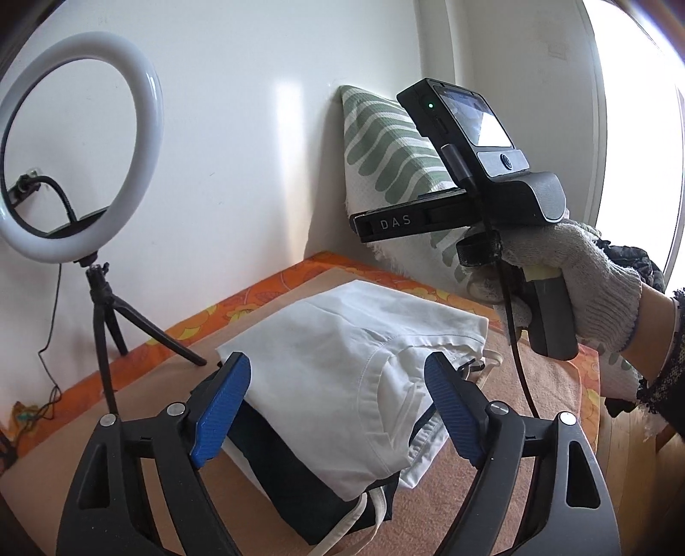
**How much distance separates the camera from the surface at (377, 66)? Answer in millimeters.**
About 568 millimeters from the camera.

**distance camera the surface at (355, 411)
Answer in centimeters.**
It's about 17.7 centimeters away.

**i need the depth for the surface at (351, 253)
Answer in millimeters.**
The camera is 687 millimeters from the surface at (351, 253).

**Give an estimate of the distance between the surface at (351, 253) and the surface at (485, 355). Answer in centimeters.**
About 45.5 centimeters apart.

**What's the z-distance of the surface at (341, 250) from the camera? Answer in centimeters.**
Its depth is about 70.5 centimeters.

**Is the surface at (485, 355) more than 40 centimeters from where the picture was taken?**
no

